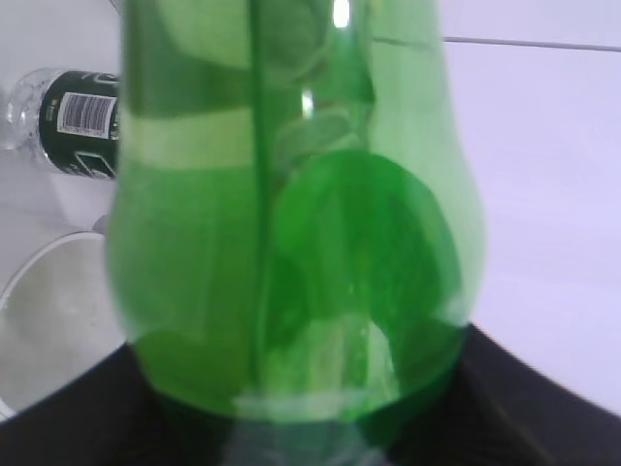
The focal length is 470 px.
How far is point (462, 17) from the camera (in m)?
0.41
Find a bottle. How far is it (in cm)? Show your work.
Pixel: (61, 112)
Opposite edges: (56, 170), (65, 70)
Size in the image = sqrt((65 - 56)^2 + (170 - 70)^2) = 100 px
Physical size ≈ 4.4 cm
Depth = focal length * physical size / size in the image = 470 * 4.4 / 100 = 20.7 cm
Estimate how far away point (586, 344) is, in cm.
36.6
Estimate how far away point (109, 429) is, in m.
0.06
